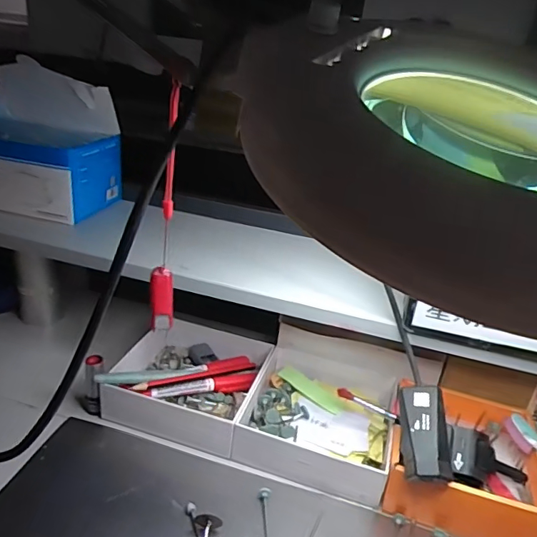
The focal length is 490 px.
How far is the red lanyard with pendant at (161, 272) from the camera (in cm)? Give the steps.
Endpoints: (172, 83), (163, 330)
Physical span ≈ 16.9 cm
Span in the image = √((172 - 163)² + (330 - 83)²) = 247 px
Distance = focal length · physical span / span in the image = 490 · 16.9 / 247 = 33.5 cm
